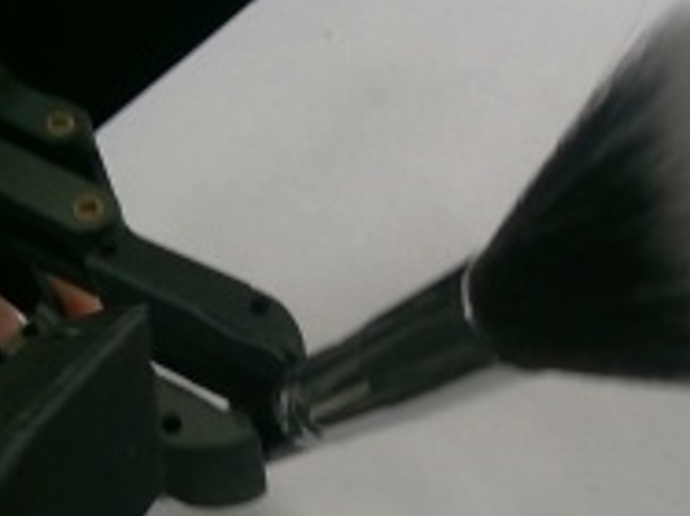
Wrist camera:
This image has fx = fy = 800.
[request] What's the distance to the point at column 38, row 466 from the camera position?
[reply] 67 mm
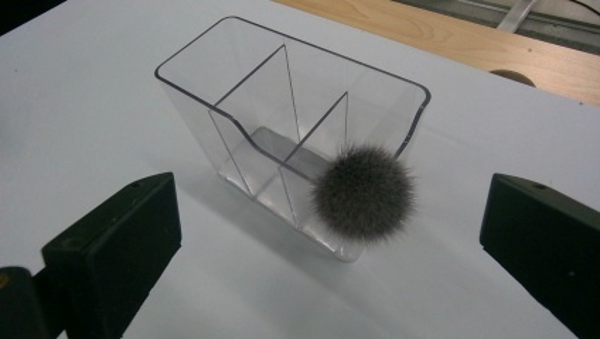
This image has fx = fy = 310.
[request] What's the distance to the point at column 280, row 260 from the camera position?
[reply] 202 mm
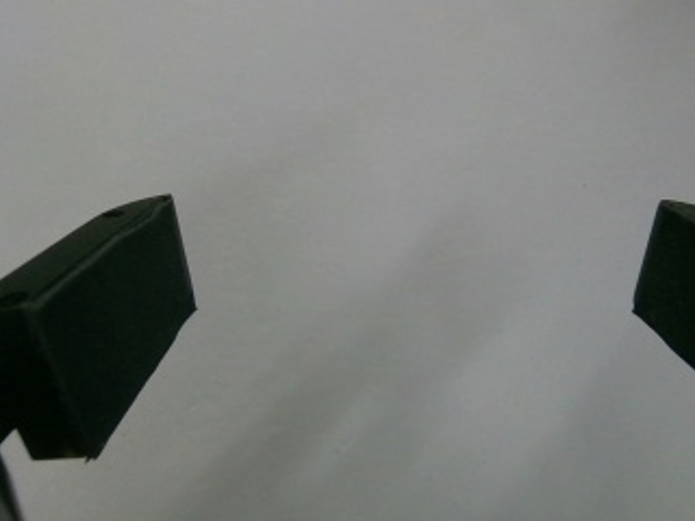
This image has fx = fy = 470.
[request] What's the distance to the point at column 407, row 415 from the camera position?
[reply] 150 mm
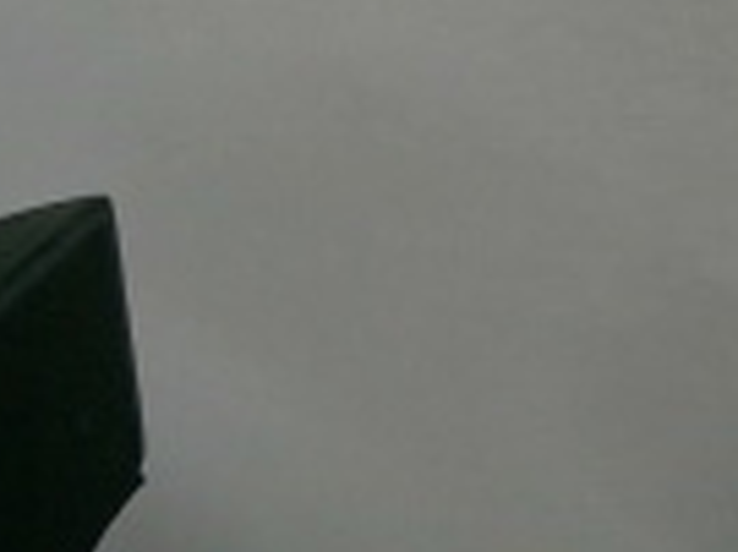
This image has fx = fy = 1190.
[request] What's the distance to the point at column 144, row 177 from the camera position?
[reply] 166 mm
